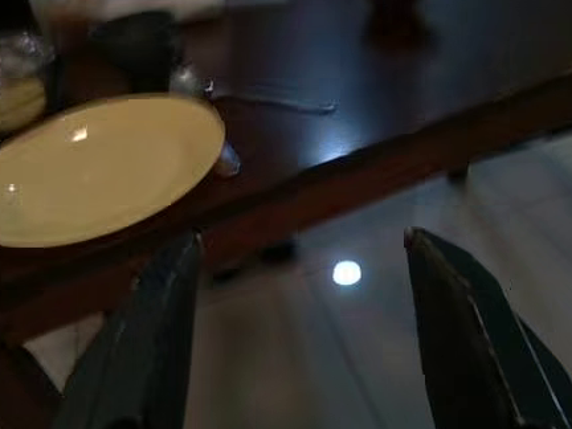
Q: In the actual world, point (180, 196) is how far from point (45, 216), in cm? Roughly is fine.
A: 11 cm
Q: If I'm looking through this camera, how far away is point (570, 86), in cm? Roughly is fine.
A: 47 cm
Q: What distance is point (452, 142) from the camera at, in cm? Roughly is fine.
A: 44 cm
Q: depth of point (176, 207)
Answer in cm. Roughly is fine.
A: 39 cm
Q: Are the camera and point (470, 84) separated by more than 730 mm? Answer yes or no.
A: no
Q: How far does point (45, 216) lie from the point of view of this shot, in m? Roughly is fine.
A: 0.40 m
